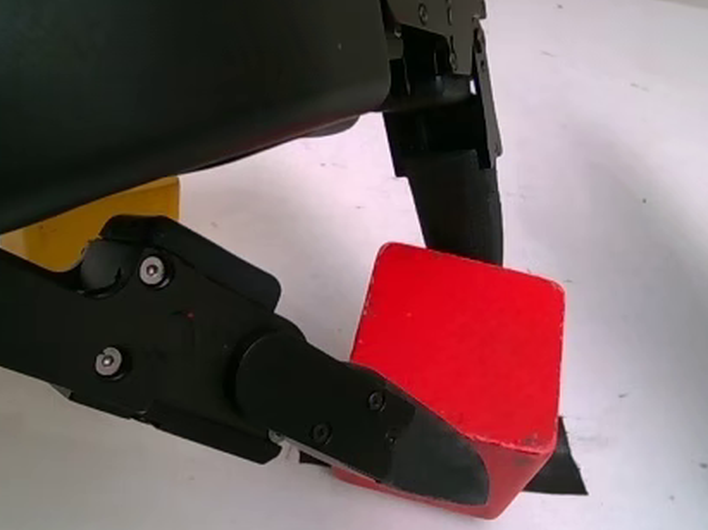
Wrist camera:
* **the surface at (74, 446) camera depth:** 0.175 metres.
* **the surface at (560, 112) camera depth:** 0.384 metres.
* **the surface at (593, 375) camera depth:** 0.230 metres.
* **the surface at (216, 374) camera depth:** 0.093 metres.
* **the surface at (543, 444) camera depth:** 0.138 metres.
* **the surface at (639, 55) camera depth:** 0.477 metres.
